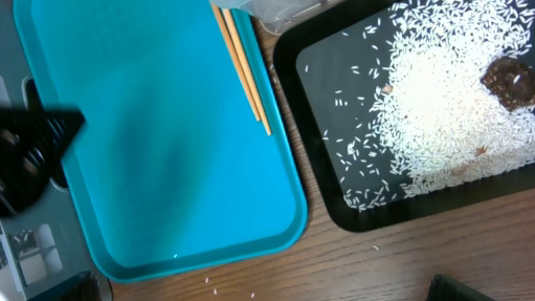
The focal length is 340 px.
the brown scrap seen at [513, 81] actual length (centimeters):
4.4
farther item, the chopsticks seen at [242, 68] vs the brown scrap seen at [513, 81]:
chopsticks
the chopsticks seen at [242, 68] ↔ the brown scrap seen at [513, 81] distance (centimeters):
23.0
